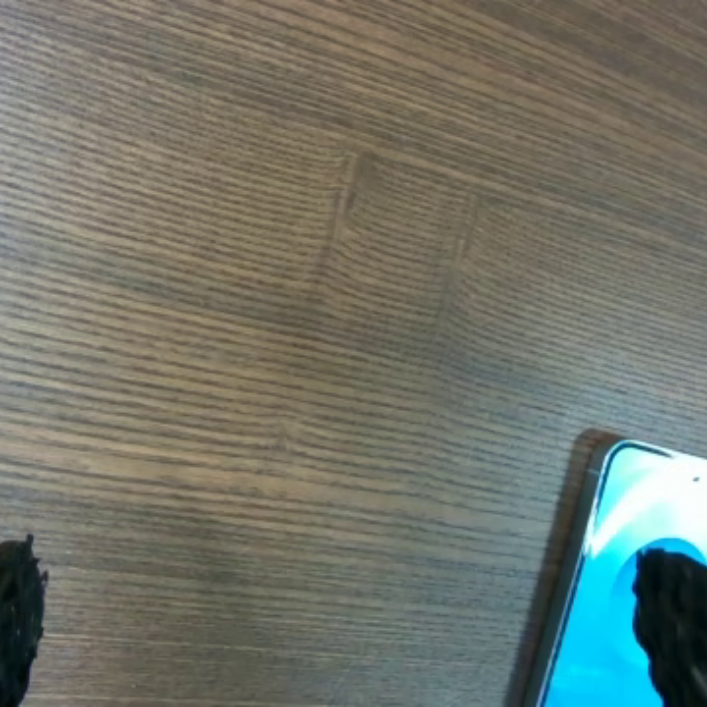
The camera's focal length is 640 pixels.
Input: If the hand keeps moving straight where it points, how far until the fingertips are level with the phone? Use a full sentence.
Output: The phone lies ahead of the gripper tips, along the gripper axis, by 88 millimeters.
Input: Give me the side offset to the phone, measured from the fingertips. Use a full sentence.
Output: The sideways correction needed to align the end effector with the phone is 101 millimeters to the right.
